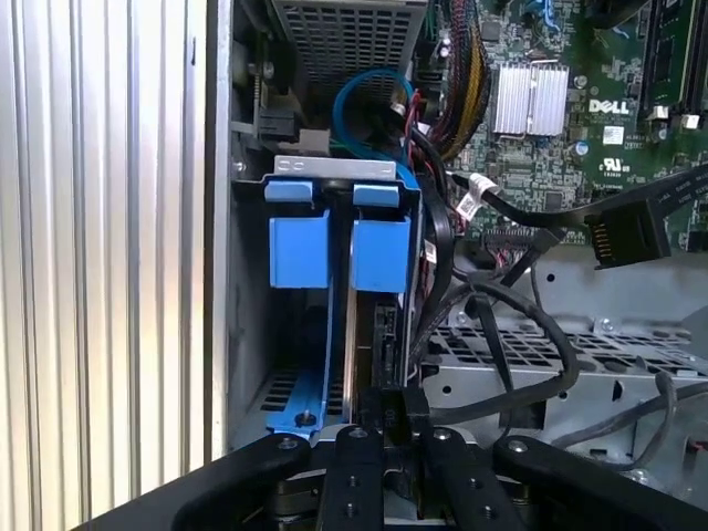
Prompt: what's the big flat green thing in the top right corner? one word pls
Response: Motherboard

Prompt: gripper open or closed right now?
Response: Closed, or nearly so

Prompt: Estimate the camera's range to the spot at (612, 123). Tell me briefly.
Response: Around 284 mm.

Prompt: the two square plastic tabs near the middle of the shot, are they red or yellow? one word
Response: Blue

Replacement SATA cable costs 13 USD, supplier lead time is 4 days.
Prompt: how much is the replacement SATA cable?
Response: The replacement SATA cable costs 13 USD.

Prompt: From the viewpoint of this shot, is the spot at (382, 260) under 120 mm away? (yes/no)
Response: no

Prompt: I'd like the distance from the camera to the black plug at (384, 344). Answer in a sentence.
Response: The camera is 170 mm from the black plug at (384, 344).

